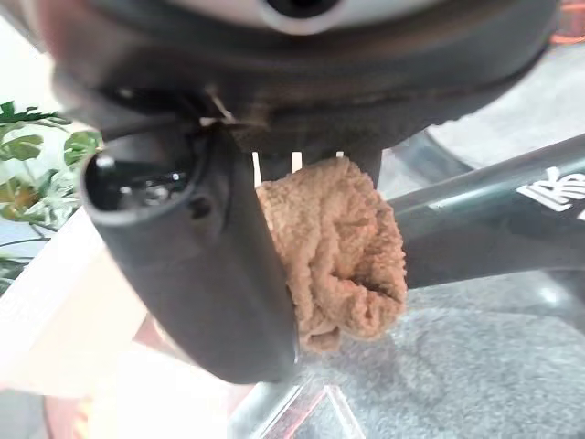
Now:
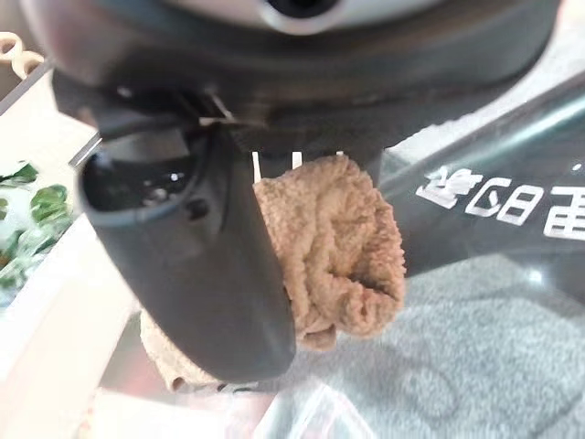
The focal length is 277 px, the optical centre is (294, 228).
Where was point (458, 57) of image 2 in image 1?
on the gripper
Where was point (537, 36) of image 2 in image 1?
on the gripper
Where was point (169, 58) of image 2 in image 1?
on the gripper
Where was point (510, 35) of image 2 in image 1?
on the gripper
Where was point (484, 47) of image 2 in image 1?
on the gripper
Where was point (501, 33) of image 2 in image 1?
on the gripper
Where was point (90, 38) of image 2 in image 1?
on the gripper
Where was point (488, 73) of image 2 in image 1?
on the gripper
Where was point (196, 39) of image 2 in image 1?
on the gripper
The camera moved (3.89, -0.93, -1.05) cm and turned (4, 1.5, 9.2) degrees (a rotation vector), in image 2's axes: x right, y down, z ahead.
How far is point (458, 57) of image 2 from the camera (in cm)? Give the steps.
Same point in image 1: it moves with the camera, so can't triangulate
Depth by eye ≈ 4.5 cm
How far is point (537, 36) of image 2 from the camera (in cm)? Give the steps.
Same point in image 1: it moves with the camera, so can't triangulate
Depth by eye ≈ 4.4 cm
